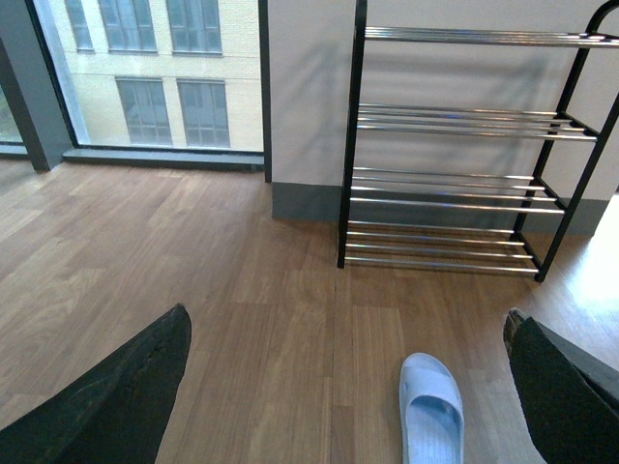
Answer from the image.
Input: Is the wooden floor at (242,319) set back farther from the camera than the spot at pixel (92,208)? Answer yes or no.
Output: No.
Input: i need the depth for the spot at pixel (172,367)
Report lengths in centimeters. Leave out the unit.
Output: 8.8
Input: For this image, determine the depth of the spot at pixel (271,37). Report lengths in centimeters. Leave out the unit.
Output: 85.5
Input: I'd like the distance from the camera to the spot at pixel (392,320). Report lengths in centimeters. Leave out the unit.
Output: 79.9
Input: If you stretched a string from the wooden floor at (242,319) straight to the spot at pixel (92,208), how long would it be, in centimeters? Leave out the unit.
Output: 72.4
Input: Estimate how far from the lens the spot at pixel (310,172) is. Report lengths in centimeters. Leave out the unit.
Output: 104.4
